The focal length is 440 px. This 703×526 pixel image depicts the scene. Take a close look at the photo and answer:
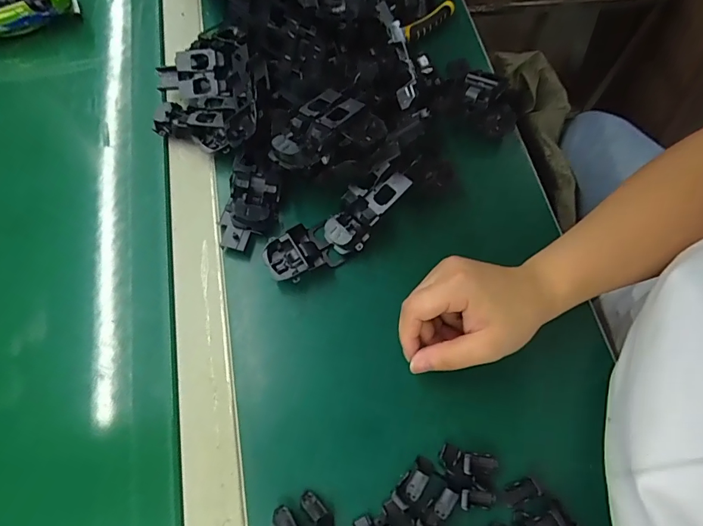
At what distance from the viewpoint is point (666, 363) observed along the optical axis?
0.256 m

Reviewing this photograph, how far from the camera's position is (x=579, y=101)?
1.109m

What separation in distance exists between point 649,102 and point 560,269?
90.0 centimetres

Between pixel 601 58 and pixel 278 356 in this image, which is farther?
pixel 601 58

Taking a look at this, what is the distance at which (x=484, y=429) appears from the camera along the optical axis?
332 mm

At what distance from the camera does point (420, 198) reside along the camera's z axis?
1.287 ft

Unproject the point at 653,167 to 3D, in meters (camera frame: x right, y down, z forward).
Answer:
(0.239, -0.076, 0.348)

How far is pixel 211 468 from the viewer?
313 mm

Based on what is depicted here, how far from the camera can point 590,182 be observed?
0.683m

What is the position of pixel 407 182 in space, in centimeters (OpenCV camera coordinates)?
(4.4, -6.3, 34.3)

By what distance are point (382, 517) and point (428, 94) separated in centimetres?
33.9

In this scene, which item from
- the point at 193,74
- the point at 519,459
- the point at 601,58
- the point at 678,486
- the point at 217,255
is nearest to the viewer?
the point at 678,486

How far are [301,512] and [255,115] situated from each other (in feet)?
0.980

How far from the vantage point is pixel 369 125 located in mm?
360

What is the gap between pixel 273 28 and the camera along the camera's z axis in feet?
1.288

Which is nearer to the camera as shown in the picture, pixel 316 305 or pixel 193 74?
pixel 316 305

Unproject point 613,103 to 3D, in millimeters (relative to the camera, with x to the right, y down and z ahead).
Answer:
(621, -378, 1041)

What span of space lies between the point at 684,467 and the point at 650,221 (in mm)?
177

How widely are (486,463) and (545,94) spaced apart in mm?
670

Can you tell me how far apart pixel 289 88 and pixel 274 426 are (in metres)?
0.284

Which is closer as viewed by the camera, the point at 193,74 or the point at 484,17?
the point at 193,74

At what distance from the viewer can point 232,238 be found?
366 millimetres

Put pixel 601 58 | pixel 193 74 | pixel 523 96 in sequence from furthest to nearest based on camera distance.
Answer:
pixel 601 58, pixel 523 96, pixel 193 74
